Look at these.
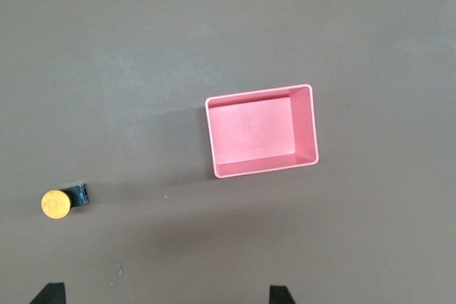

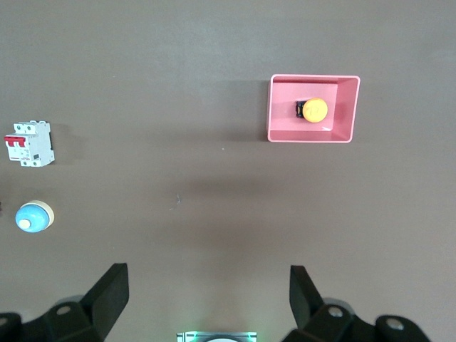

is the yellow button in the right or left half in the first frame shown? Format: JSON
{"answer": "left"}

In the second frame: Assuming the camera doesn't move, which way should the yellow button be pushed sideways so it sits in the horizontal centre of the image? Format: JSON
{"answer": "left"}

